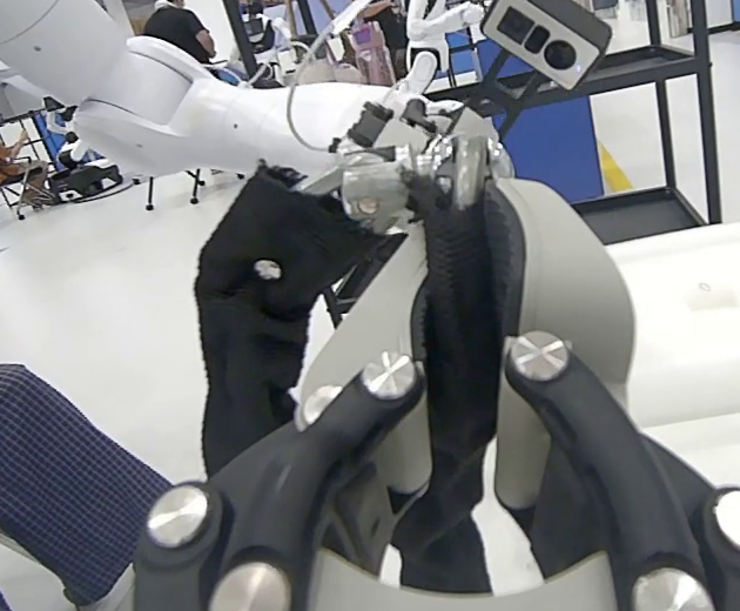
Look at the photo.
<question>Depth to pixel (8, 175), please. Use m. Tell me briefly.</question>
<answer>4.25 m.</answer>
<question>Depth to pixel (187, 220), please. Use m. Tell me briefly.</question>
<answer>3.32 m.</answer>
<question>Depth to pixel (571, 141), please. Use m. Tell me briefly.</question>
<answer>1.81 m.</answer>
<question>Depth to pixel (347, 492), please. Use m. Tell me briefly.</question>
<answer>0.08 m.</answer>
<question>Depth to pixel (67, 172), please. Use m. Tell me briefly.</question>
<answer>4.17 m.</answer>
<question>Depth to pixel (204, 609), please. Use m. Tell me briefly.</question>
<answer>0.07 m.</answer>
